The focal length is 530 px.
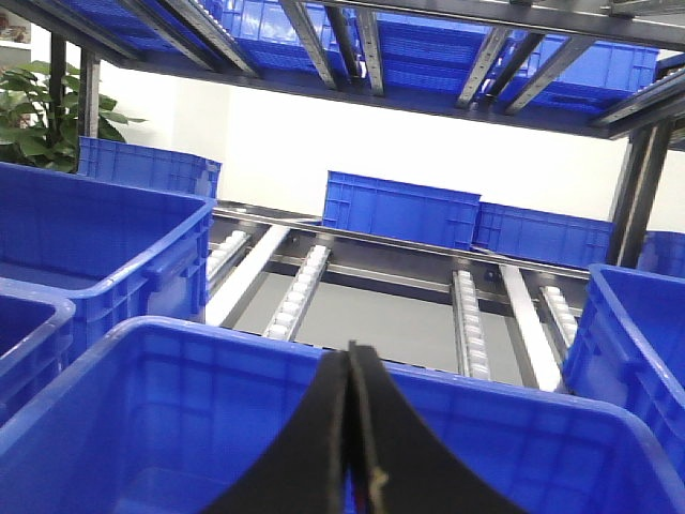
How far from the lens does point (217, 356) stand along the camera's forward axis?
0.45 metres

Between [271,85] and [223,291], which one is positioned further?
[271,85]

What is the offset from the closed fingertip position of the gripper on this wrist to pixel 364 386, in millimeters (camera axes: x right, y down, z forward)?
(2, -7, -23)

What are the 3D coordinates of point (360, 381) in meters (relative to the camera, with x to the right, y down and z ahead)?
(0.004, 0.025, 0.096)

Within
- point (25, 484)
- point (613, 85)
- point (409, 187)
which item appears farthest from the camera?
point (613, 85)

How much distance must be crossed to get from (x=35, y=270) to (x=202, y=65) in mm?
1372

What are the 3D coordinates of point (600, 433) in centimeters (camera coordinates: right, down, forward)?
(20.9, 15.0, 42.4)

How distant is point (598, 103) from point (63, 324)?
1.84m

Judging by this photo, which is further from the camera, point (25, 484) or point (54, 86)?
point (54, 86)

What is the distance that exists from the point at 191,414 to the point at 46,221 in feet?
1.61

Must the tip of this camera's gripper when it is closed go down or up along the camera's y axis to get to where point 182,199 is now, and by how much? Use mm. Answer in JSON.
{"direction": "up", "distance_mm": 98}

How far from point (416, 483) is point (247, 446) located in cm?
45.0

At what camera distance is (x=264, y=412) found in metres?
0.46

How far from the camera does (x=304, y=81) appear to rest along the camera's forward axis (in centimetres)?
203.4

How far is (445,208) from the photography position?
147.2cm

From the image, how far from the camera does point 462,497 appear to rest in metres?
0.06

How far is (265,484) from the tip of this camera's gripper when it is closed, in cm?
5.1

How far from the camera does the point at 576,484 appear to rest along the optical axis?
0.45m

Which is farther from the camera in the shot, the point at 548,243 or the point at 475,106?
the point at 475,106

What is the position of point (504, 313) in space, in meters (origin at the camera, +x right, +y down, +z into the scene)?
(0.314, 0.129, 1.001)

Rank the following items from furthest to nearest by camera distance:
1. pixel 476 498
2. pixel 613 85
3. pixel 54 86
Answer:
pixel 54 86
pixel 613 85
pixel 476 498

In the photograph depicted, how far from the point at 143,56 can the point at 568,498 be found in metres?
2.11

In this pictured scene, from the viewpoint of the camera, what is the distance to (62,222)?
804 millimetres

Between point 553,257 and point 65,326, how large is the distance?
65.30 inches

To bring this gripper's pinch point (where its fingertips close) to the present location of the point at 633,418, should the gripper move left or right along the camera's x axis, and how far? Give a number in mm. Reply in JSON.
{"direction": "right", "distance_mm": 226}

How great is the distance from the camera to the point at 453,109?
6.600 feet

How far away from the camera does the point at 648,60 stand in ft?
5.19
